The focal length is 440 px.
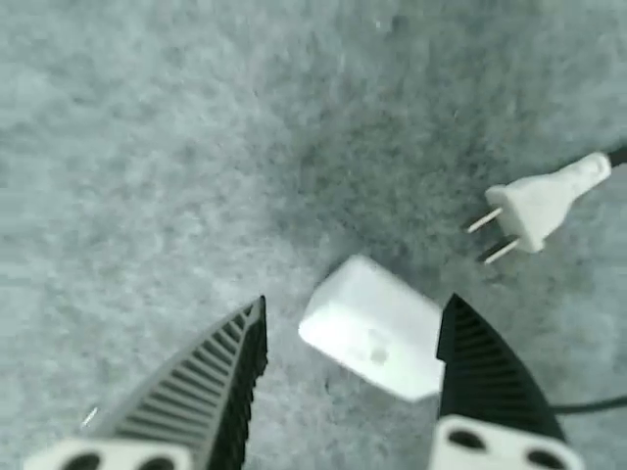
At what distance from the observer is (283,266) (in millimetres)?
154

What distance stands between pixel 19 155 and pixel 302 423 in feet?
0.443

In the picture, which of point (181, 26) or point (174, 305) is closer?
point (181, 26)

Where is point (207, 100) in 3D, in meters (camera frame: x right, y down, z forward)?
(-0.033, -0.043, 0.141)

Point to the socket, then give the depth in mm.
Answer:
[377,327], 134 mm

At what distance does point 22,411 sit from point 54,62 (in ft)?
0.409

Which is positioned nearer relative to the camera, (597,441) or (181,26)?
(181,26)

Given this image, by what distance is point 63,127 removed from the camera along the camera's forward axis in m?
0.141

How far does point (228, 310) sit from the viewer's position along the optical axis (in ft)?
0.515

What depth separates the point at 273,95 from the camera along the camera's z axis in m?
0.141

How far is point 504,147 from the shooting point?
148 millimetres

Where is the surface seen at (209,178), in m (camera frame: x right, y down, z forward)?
(-0.034, -0.019, 0.146)

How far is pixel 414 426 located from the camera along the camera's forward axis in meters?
0.170

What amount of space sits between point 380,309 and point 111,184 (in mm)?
96

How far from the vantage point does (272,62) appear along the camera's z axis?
0.139 meters

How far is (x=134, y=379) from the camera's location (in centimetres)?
16.2

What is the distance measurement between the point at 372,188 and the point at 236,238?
49 millimetres
